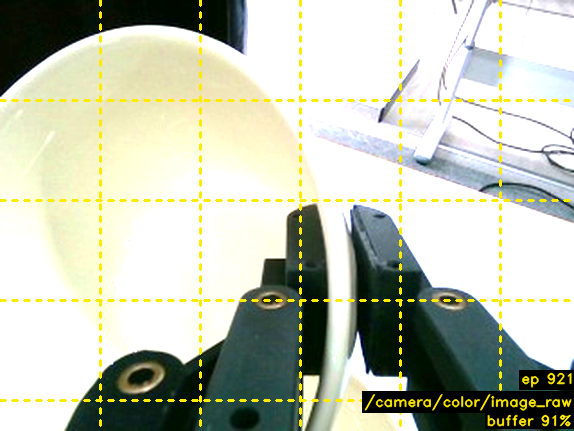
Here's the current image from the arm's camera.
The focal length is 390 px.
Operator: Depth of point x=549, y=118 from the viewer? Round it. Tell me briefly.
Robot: The estimated depth of point x=549, y=118 from the camera is 7 feet.
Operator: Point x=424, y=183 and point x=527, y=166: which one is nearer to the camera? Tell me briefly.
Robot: Between point x=424, y=183 and point x=527, y=166, the lens is nearest to point x=424, y=183.
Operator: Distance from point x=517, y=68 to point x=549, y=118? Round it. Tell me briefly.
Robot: A string stretched from point x=549, y=118 to point x=517, y=68 would measure 2 feet.
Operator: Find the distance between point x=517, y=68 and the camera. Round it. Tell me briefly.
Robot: The camera sees point x=517, y=68 at a depth of 5 feet.
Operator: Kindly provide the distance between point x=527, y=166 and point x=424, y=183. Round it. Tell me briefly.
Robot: Between point x=527, y=166 and point x=424, y=183, the distance is 5 feet.
